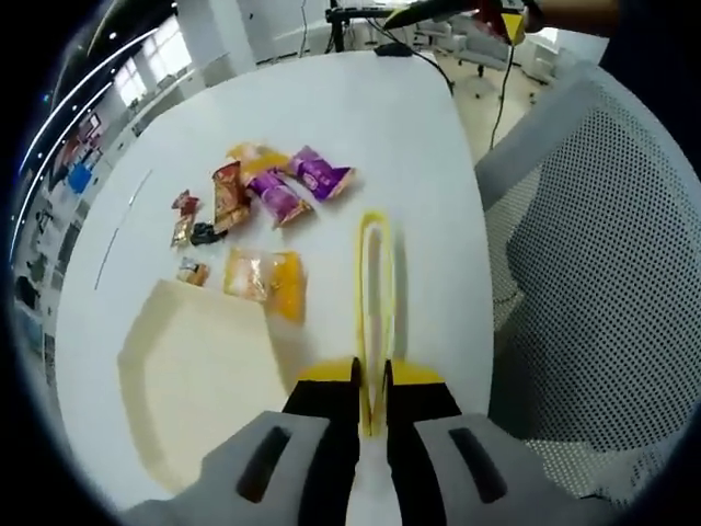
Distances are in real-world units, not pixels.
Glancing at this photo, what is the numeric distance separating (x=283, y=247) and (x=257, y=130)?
221 mm

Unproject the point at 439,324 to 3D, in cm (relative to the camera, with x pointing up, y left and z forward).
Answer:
(-4.2, -4.8, 14.4)

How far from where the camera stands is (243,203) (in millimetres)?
183

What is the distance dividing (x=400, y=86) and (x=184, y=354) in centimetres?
45.4

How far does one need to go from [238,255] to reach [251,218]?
0.153ft

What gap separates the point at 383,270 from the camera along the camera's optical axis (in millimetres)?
164

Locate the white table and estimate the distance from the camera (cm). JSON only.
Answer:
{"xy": [329, 99], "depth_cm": 29.2}

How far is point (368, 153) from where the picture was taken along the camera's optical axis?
22.0 centimetres

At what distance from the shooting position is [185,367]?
0.431ft

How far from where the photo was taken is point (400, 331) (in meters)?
0.145

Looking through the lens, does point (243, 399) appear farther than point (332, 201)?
No

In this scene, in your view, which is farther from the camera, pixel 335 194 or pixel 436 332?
pixel 335 194

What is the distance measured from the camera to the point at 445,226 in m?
0.177

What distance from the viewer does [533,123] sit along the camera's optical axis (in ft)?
0.492

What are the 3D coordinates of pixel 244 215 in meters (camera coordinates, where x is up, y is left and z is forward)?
(0.039, 0.106, 0.178)

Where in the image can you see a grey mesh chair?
[592,273]

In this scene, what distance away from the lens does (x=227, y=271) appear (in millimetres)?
158

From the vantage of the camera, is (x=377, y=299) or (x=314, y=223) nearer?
(x=377, y=299)

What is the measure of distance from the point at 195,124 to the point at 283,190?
17.42 inches
